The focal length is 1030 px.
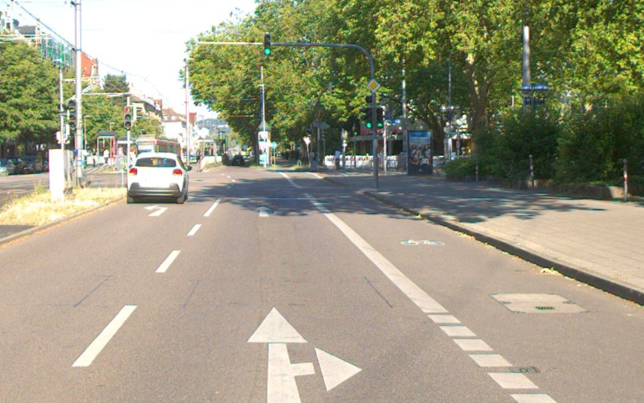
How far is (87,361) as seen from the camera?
8012 mm

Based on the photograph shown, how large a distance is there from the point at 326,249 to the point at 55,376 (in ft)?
34.7

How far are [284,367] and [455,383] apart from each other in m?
1.30

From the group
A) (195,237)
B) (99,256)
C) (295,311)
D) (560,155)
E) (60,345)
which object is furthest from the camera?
(560,155)

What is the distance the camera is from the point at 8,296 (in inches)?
462

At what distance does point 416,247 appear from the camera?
18.5 meters

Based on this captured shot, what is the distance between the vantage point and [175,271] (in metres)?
14.4

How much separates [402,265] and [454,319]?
5.11 m

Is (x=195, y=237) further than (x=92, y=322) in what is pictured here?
Yes

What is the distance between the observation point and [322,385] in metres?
7.24

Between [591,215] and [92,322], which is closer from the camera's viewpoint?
[92,322]

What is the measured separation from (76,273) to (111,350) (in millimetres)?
5770

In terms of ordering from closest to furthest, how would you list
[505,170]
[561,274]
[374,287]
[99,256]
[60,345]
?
[60,345], [374,287], [561,274], [99,256], [505,170]

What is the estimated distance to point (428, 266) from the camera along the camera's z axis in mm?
15437

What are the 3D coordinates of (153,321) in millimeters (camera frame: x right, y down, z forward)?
(-1615, 1093, 9970)

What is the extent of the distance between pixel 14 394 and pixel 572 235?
13127 millimetres

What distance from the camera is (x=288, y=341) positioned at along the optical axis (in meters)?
9.02

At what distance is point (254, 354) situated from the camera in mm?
8355

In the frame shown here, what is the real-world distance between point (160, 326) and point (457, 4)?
183 feet

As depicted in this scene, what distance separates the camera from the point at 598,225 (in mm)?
20113

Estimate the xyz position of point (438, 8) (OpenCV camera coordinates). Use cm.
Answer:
(693, -1096, 6098)

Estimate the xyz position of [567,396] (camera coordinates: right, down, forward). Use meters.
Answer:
(1.67, 1.26, 7.08)

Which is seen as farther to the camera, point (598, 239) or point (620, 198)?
point (620, 198)
